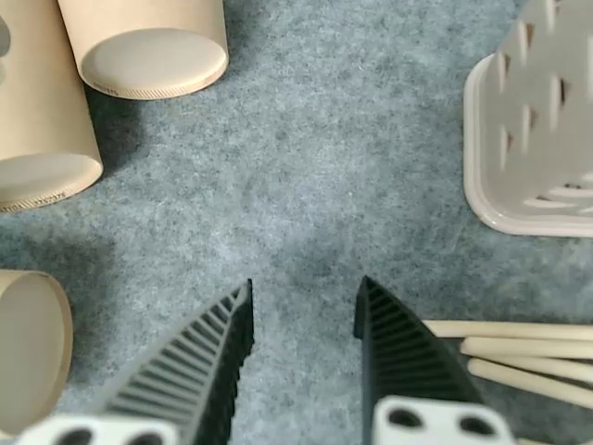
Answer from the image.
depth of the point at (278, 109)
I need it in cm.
roughly 16.2 cm
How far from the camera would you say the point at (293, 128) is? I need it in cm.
roughly 16.5 cm
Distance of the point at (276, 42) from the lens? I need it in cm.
roughly 16.5 cm
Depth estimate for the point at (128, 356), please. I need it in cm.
roughly 16.3 cm
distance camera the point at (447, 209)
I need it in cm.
roughly 15.7 cm
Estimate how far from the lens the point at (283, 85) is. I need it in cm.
roughly 16.3 cm
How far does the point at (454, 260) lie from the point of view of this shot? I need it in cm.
roughly 15.6 cm
